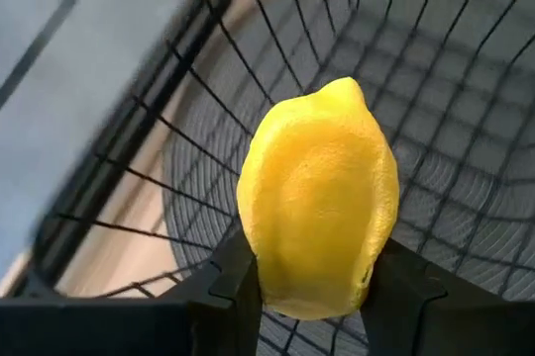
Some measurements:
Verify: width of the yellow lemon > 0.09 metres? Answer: no
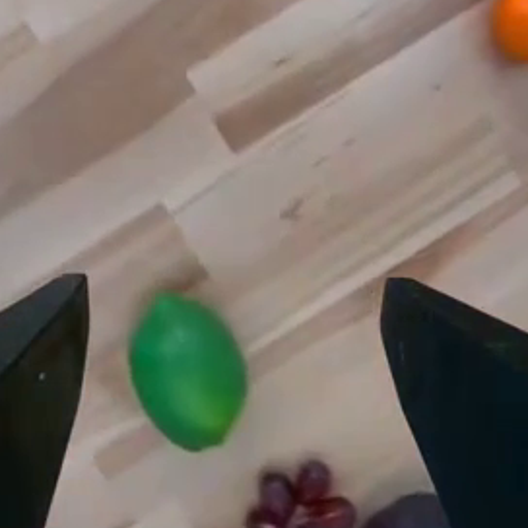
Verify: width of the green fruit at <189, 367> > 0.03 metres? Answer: yes
